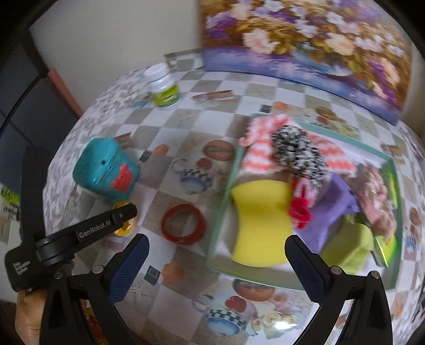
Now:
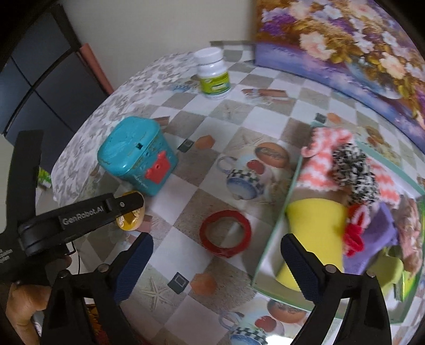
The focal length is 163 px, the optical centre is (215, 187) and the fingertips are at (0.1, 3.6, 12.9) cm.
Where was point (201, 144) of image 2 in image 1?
[157, 152]
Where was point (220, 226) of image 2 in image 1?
[177, 219]
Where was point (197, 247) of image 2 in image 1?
[162, 240]
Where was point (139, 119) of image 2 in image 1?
[101, 139]
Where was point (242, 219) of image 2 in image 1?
[194, 210]
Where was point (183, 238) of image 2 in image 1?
[151, 235]
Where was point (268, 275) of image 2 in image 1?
[226, 257]
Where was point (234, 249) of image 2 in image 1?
[191, 236]
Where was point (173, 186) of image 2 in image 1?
[137, 192]
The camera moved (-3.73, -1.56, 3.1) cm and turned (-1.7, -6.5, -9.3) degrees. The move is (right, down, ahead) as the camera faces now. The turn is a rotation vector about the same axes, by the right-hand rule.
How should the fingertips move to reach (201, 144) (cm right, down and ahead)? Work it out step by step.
Same point in image 1: (157, 152)
Lens distortion: too large to triangulate
Depth by eye: about 25.0 cm
Right of the camera: about -2.2 cm
Down from the camera: about -6.8 cm
Offset = (right, down, depth) - fingertips = (-2.2, -6.8, 25.0) - (0.1, 3.6, 12.9) = (-2.3, -10.4, 12.1) cm
Between the fingers? no
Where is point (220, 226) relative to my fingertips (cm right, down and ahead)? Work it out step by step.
Same point in image 1: (177, 219)
Lens distortion: small
Corrected for the turn = (177, 219) rotated by (1.7, 6.5, 9.3) degrees = (192, 208)
Disparity in x = 192 - 220 = -28 px
Pixels from centre = 192 - 215 = -23 px
Depth = (focal length * move right - pixels from centre * move ahead) / disparity = (163 * (-3.73) - (-23) * 3.1) / (-28) = (-607.99 - (-71.3)) / (-28) = -536.69 / (-28) = 19.2 cm
Right of the camera = (x - centre x) * depth / focal length = (220 - 215) * 19.2 / 163 = 0.6 cm
Down from the camera = (y - centre y) * depth / focal length = (226 - 187) * 19.2 / 163 = 4.6 cm
Offset = (right, down, depth) - fingertips = (0.6, 4.6, 19.2) - (0.1, 3.6, 12.9) = (0.5, 1.0, 6.3) cm
Between the fingers? no
